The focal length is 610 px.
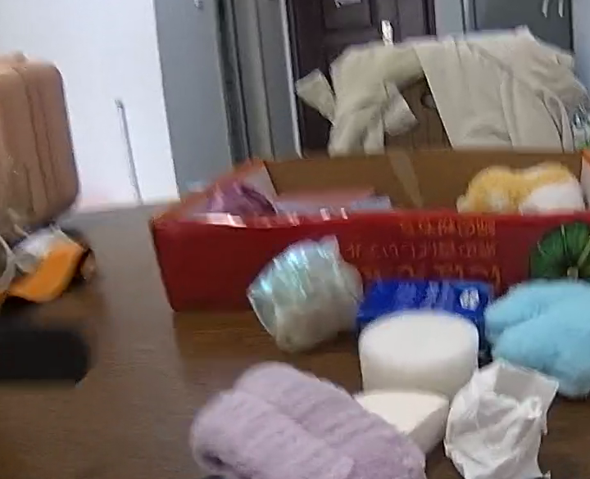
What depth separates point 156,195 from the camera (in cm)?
310.0

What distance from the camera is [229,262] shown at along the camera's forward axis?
0.42 meters

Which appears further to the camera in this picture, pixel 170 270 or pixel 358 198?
pixel 358 198

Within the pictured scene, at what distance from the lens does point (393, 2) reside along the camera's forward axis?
14.840 feet

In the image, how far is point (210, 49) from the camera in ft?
11.41

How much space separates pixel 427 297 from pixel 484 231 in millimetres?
55

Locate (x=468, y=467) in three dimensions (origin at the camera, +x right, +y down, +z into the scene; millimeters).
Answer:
(69, 91, 224)

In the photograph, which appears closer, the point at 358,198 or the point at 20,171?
the point at 358,198

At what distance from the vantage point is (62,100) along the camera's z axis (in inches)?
31.01

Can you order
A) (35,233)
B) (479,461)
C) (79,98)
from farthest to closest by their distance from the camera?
(79,98) → (35,233) → (479,461)

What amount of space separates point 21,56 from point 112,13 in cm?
232.7

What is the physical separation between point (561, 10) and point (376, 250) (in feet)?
9.53

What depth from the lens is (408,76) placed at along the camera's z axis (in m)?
1.23

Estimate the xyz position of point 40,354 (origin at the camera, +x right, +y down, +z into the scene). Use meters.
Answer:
(-0.111, 0.045, 0.244)

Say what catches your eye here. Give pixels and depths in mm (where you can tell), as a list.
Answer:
- fluffy light blue cloth (566, 331): 278 mm
- yellow plush toy (521, 187): 498 mm
- clear-wrapped roll (308, 294)
- blue packet (427, 302): 345 mm
- folded lilac towel (316, 474): 195 mm
- crumpled white tissue (501, 433): 214 mm

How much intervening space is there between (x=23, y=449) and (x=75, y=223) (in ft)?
1.79

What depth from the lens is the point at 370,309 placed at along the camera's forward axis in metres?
0.35

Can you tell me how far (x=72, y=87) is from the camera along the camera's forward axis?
9.838 ft
